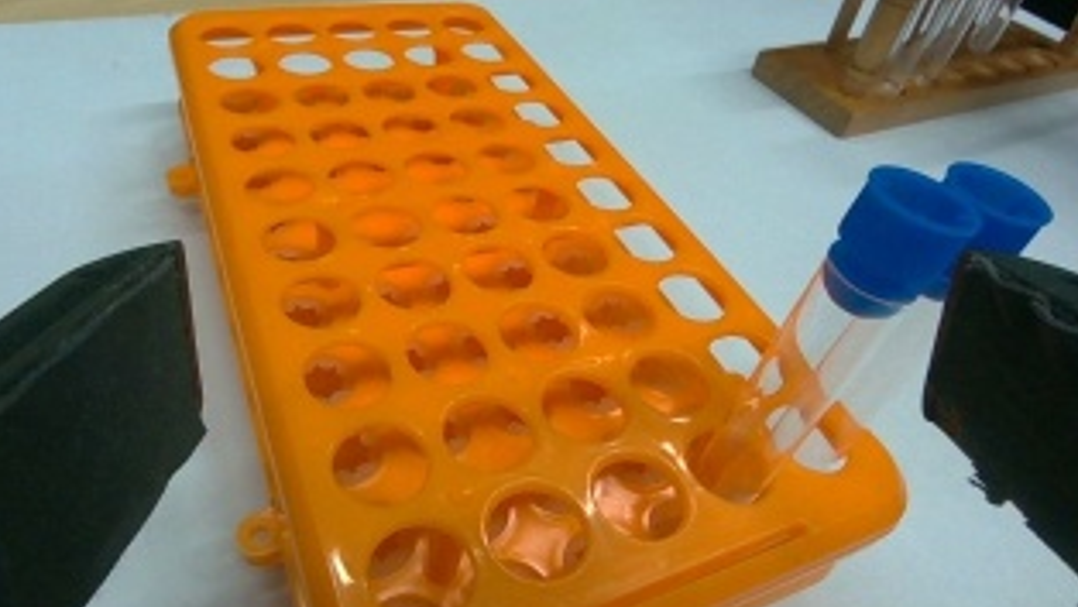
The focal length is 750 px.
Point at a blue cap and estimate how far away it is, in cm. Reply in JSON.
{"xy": [911, 221], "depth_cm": 10.2}
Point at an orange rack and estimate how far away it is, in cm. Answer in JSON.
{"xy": [499, 330], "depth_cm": 17.4}
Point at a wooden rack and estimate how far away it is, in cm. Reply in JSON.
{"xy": [825, 80], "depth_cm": 38.4}
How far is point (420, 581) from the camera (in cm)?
13.1
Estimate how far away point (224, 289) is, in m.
0.18
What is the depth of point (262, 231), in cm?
18.6
